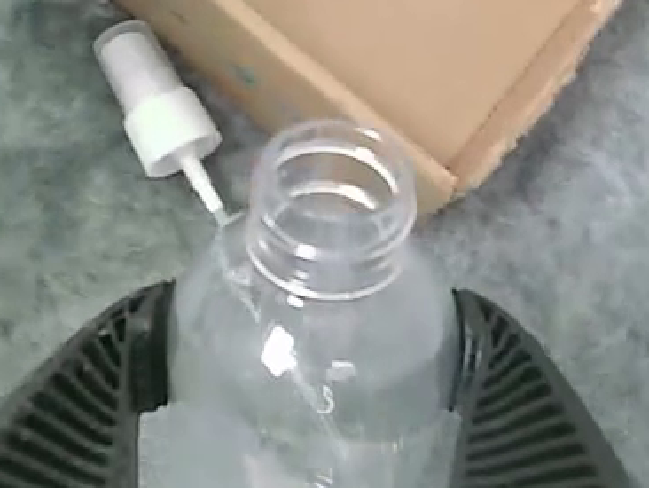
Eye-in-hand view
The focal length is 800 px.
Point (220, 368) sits 12.1 cm from the camera.
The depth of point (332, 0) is 24.8 cm.
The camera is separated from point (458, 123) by 24.6 cm.
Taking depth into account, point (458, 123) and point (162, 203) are 9.4 cm apart.
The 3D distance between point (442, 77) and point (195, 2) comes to 8.8 cm.
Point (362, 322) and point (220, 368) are 2.2 cm apart.
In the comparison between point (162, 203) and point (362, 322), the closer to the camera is point (362, 322).
